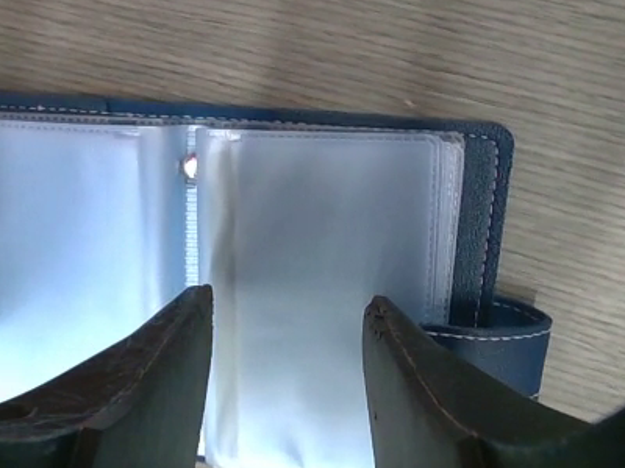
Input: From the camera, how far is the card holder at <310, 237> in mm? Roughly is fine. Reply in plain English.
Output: Looking through the camera, the card holder at <310, 237> is about 154 millimeters away.
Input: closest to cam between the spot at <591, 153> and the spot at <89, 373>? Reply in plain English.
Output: Comparing how far the spot at <591, 153> and the spot at <89, 373> are from the camera, the nearer is the spot at <89, 373>.
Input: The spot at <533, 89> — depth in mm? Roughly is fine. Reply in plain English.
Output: From where the picture was taken, the spot at <533, 89> is about 143 millimeters away.
